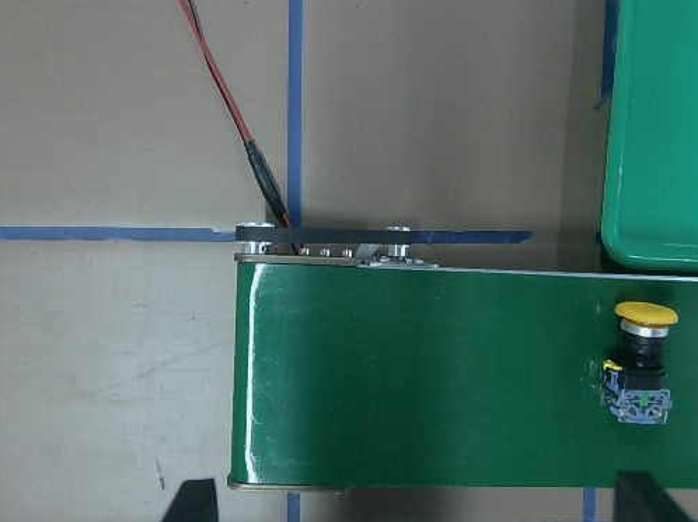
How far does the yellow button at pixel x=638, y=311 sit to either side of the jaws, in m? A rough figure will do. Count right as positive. +0.17
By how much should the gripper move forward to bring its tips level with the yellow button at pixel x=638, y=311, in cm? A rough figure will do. 28
